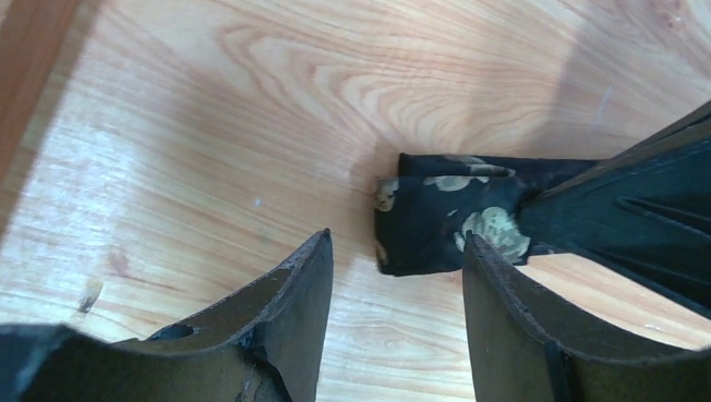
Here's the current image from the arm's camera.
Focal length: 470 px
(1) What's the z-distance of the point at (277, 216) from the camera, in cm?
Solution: 17.1
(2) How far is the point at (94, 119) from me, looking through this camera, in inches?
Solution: 5.8
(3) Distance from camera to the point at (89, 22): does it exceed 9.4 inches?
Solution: no
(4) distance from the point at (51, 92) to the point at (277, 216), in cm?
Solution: 7.6
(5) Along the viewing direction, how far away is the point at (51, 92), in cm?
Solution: 14.3
